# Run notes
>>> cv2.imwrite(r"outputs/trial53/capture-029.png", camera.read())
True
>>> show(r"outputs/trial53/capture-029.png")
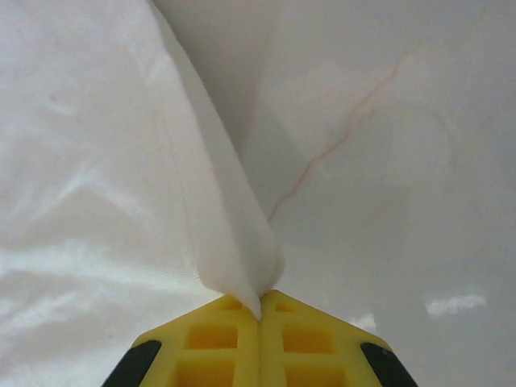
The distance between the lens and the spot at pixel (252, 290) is 8.9 centimetres.
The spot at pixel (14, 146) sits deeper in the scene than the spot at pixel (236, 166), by 4.6 centimetres.
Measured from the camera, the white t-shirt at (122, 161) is 18.1 centimetres away.
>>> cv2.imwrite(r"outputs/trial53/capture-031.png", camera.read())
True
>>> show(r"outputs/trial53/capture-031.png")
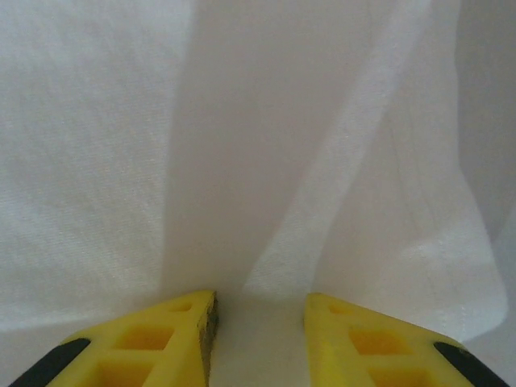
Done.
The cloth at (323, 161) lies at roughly 9.0 centimetres from the camera.
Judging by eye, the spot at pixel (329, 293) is 10.2 centimetres from the camera.
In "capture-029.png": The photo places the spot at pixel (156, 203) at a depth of 17.8 centimetres.
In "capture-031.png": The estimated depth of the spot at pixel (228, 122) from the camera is 8.2 centimetres.
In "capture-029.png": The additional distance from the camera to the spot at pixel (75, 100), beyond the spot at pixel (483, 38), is 6.0 centimetres.
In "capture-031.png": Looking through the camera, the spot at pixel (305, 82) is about 8.4 centimetres away.
